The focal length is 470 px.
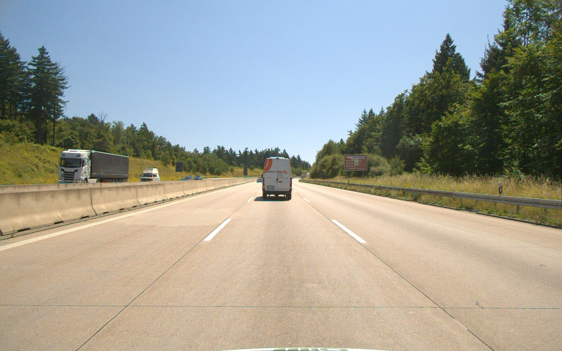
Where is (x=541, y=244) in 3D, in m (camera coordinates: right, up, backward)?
(5.81, -1.56, -10.71)

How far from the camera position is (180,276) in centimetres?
701

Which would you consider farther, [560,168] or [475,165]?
[475,165]

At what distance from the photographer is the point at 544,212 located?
53.6ft

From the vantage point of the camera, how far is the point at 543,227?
14473mm

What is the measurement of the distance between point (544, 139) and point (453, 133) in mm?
18692

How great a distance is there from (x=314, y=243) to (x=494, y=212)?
12.0 metres

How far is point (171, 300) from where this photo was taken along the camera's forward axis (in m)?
5.68

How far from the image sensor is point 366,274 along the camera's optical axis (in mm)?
7248

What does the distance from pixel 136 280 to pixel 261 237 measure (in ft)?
16.3

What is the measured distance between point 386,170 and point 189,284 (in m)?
67.5

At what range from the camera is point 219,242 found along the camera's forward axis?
35.0 ft

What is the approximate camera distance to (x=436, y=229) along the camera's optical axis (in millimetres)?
13686

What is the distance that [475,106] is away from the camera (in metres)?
61.1

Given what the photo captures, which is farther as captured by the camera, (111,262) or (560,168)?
(560,168)

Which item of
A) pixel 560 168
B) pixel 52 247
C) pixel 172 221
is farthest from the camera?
pixel 560 168

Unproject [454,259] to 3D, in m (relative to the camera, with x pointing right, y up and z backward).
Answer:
(3.10, -1.53, -8.69)

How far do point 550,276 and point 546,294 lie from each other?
1.20m

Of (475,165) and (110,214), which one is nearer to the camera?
(110,214)

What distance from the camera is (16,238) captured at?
1099 centimetres

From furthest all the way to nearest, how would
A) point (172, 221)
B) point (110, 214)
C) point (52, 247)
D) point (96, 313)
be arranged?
1. point (110, 214)
2. point (172, 221)
3. point (52, 247)
4. point (96, 313)

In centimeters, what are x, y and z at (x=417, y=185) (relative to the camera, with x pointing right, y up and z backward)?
(937, -85, -3350)

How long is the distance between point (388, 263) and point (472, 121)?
5884 cm
